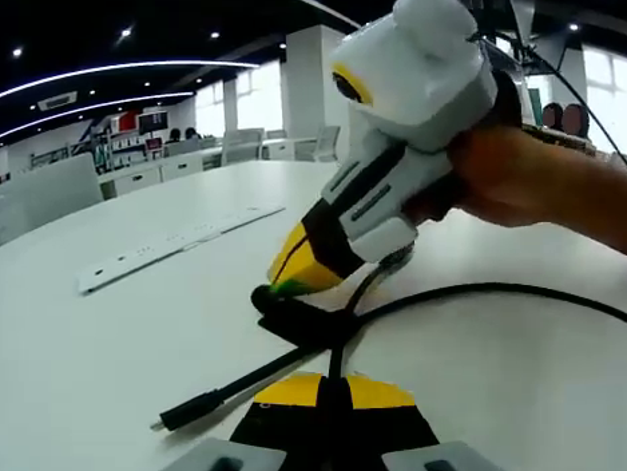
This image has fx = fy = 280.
the depth at the surface at <100, 220>? (Unit: centimetres) -> 44.6 cm
how far the surface at <247, 47> from the surface at <324, 382>
(Unit: centimetres) -> 580.3 cm
Verify: the surface at <247, 47> has smaller depth from the camera than the surface at <150, 305>. -> no
How far does the surface at <473, 43> lie from the point of view of this shot? (Unit: centimetres) -> 9.1 cm
Ranking the surface at <324, 382> and the surface at <270, 71> by distance from the camera, which comes out farther? -> the surface at <270, 71>
